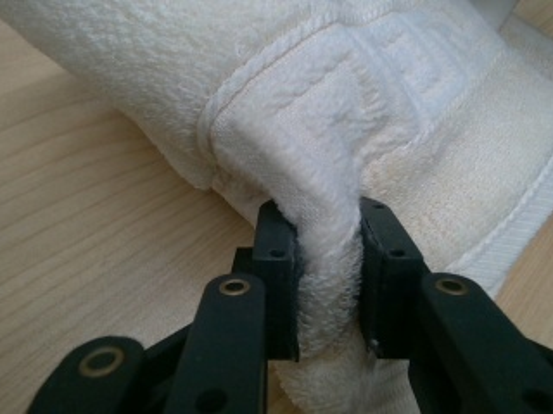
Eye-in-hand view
point [254, 18] depth from viewpoint = 86 millimetres.
further back: point [120, 168] or point [330, 61] = Point [120, 168].
range to point [393, 371] = 93 millimetres.
